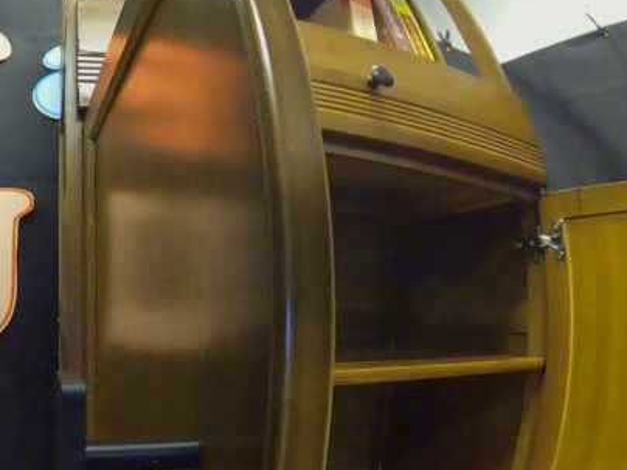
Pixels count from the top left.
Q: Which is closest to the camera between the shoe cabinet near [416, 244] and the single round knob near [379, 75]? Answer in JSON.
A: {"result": "single round knob"}
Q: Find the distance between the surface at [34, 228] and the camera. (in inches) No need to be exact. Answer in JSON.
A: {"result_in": 28}
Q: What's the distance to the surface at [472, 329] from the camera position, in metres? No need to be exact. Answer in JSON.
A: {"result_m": 0.68}
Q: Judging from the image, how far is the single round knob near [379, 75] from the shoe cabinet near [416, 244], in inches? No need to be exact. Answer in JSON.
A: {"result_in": 16}
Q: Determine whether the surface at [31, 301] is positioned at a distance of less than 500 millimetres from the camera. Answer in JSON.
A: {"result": false}
